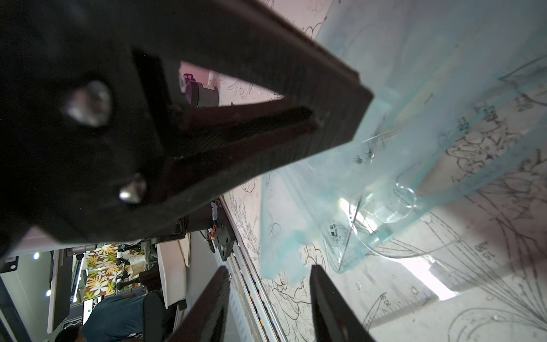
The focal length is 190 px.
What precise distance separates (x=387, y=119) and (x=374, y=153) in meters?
0.025

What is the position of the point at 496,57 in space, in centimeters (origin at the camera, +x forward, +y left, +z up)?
(10.0, -11.9, 5.4)

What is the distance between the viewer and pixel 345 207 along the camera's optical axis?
173 mm

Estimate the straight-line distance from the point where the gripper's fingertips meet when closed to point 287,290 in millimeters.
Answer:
173

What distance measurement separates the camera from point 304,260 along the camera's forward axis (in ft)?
0.709

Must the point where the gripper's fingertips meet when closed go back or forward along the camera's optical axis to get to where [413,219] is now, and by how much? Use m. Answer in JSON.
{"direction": "forward", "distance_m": 0.035}

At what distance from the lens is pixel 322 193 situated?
0.637 ft

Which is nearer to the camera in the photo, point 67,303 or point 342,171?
point 342,171

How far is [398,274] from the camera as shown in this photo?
0.453 feet

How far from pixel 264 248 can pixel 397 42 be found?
0.262 meters

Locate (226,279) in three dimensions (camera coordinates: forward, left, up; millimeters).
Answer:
(90, 20, -49)

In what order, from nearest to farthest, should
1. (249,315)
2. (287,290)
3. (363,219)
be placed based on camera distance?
1. (363,219)
2. (287,290)
3. (249,315)

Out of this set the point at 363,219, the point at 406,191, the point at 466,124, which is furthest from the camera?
the point at 363,219

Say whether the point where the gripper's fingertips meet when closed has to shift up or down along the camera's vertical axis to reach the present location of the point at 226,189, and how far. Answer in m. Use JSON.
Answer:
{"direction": "up", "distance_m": 0.045}

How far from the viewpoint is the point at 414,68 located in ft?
0.425

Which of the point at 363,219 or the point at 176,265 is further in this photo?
the point at 176,265

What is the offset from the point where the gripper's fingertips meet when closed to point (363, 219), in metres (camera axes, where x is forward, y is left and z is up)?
(0.063, -0.078, 0.011)

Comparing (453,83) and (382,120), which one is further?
(382,120)

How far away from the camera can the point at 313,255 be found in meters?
0.204

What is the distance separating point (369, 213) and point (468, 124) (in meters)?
0.080

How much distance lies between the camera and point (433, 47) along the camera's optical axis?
12.1 cm

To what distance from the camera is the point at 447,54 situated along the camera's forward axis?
11.6 centimetres

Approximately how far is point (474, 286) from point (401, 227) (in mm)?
42

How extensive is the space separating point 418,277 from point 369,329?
0.204 feet

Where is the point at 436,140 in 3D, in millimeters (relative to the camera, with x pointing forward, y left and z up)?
(120, -105, 16)

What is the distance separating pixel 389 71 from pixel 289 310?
25.6 cm

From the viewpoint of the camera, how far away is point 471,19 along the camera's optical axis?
10.7 centimetres
